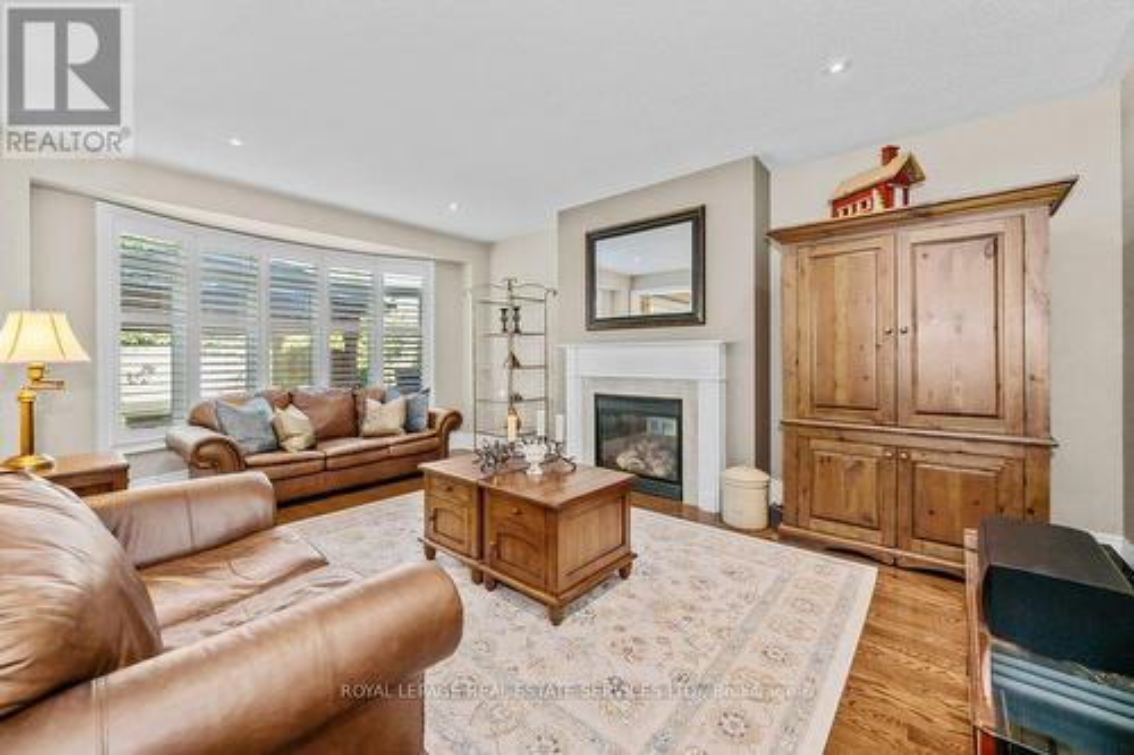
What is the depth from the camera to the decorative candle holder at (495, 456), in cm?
267.0
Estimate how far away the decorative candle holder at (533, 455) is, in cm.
254.7
